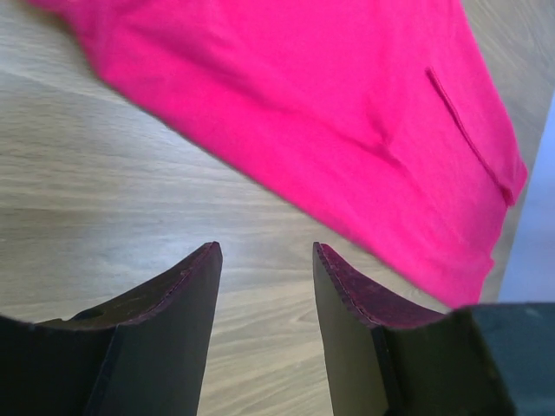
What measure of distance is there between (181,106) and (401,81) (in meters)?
0.222

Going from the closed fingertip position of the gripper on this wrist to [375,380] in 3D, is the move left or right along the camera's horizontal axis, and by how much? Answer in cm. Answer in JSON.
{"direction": "right", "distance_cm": 2.3}

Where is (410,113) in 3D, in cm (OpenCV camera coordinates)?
(12.9, -9.9, 33.4)

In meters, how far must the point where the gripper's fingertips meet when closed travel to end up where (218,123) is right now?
0.088

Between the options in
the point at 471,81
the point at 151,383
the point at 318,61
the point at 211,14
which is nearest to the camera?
the point at 151,383

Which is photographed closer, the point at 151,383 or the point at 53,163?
the point at 151,383

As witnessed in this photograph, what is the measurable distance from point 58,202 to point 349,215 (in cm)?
21.3

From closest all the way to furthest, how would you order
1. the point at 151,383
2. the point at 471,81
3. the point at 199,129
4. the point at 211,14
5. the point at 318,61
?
the point at 151,383 → the point at 211,14 → the point at 199,129 → the point at 318,61 → the point at 471,81

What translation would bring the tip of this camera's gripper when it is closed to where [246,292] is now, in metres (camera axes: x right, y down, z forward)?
(-0.019, 0.043, 0.102)

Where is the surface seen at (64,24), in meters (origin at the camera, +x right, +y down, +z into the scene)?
(-0.096, -0.084, 0.150)

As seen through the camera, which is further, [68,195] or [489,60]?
[489,60]

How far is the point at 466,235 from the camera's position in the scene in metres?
0.488

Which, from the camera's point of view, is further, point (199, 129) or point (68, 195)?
point (199, 129)

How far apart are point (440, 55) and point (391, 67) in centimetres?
8.7

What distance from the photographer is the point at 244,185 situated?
23.0 centimetres

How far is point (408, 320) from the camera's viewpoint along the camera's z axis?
6.7 centimetres

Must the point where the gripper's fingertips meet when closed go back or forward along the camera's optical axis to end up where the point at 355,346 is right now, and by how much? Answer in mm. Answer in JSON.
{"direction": "back", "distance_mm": 80}

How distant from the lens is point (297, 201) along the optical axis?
25.6 centimetres

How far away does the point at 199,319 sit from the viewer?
10.9cm

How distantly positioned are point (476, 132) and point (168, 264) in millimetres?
421

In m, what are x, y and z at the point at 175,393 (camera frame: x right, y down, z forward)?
(-0.027, 0.046, 0.086)

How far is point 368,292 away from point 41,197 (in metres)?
0.154

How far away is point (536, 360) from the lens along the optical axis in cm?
3.0

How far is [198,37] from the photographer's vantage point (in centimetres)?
17.6

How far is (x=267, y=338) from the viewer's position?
0.276 meters

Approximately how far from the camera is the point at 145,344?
0.067 m

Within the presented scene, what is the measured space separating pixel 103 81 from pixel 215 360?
19.4 cm
